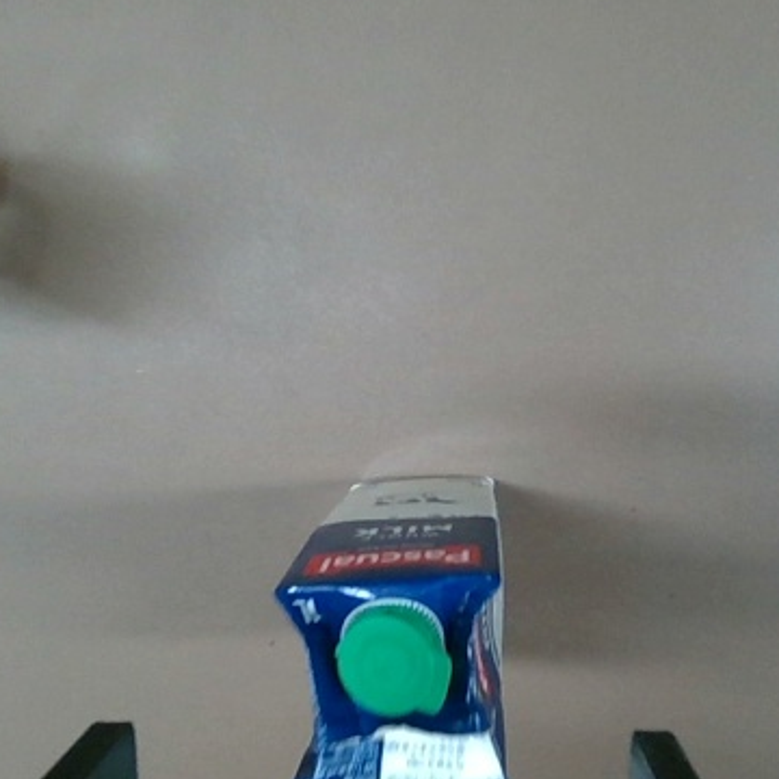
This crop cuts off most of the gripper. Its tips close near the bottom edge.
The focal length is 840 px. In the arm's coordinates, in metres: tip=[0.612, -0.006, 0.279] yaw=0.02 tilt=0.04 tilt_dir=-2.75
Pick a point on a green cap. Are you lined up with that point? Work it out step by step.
Green cap: pixel (394, 661)
Spot straight below the gripper: (411, 644)
Gap right in the image ≈ -0.005 m
Gap up in the image ≈ -0.005 m
Image right, in the arm's axes = (cos(yaw), sin(yaw)) = (cos(0.02), sin(0.02)) = (1.000, 0.020)
Image up, in the arm's axes = (-sin(yaw), cos(yaw)) = (-0.020, 1.000)
Move = gap right × image right + gap up × image up = -0.005 × (1.000, 0.020) + (-0.005) × (-0.020, 1.000) = (-0.005, -0.005) m
Target = tip + move = (0.612, -0.006) + (-0.005, -0.005) = (0.607, -0.011) m
Distance to move = √((-0.005)² + (-0.005)²) = 0.007 m
Lined up (within 0.02 m)? 0.007 < 0.02, so yes
